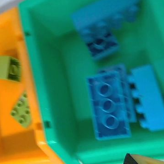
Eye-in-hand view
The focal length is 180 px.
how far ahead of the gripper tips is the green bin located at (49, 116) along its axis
0.069 m
